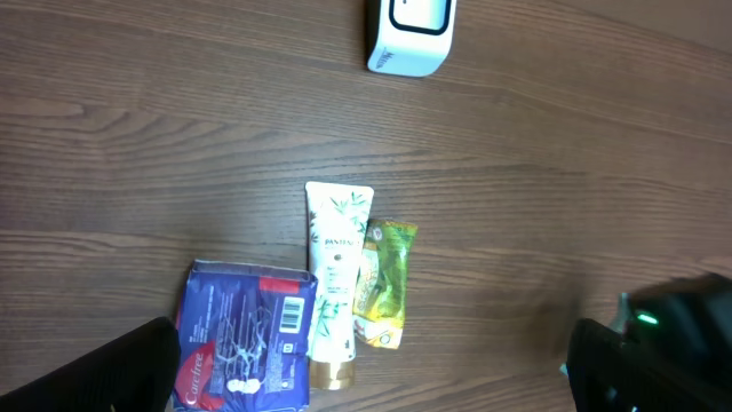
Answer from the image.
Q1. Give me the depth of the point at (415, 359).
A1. 0.444 meters

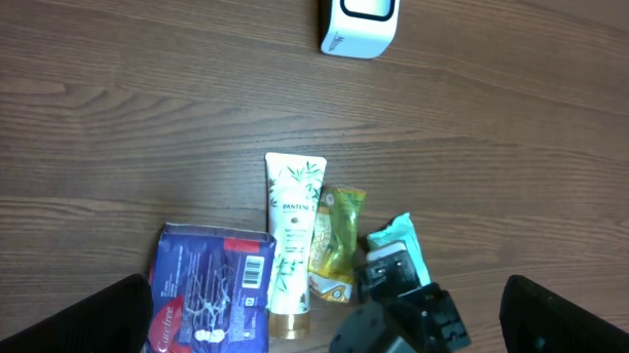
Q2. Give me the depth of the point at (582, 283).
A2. 0.557 meters

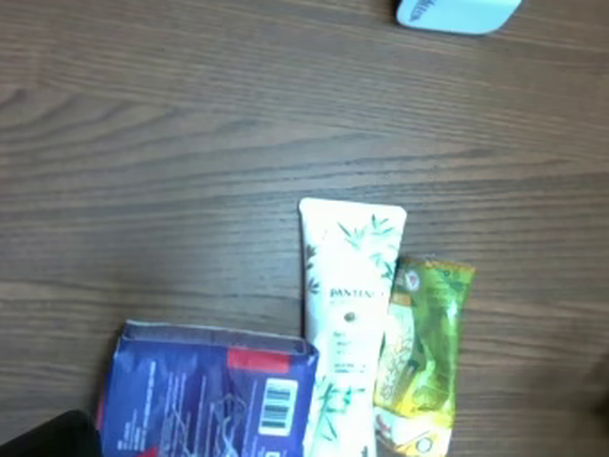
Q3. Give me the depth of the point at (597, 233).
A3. 0.461 meters

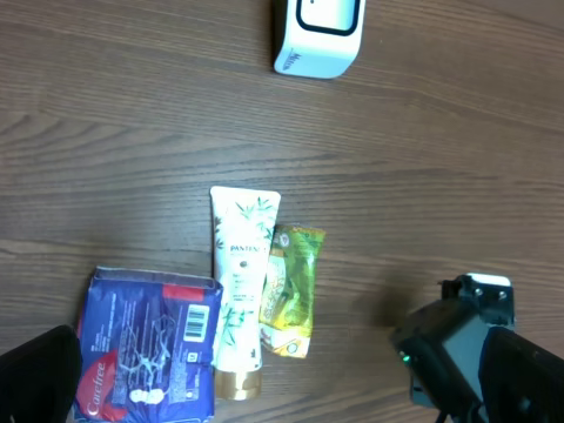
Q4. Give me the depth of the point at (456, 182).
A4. 0.529 meters

